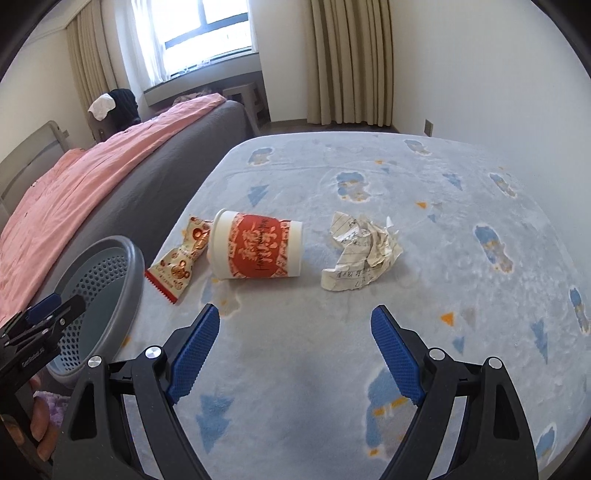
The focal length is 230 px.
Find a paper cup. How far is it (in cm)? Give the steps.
Position in the image: (247, 245)
Edge pixels: (209, 242), (301, 253)
Size in the image = sqrt((301 - 209)^2 + (253 - 242)^2) = 93 px
Real size: about 8.2 cm
Depth = focal length * real size / size in the image = 230 * 8.2 / 93 = 20.3 cm
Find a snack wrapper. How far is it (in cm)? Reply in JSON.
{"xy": [169, 274], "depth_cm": 22.3}
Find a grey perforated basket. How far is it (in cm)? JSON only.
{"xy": [107, 274], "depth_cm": 33.0}
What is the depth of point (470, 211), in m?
0.26
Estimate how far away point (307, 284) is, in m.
0.22
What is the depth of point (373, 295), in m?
0.20
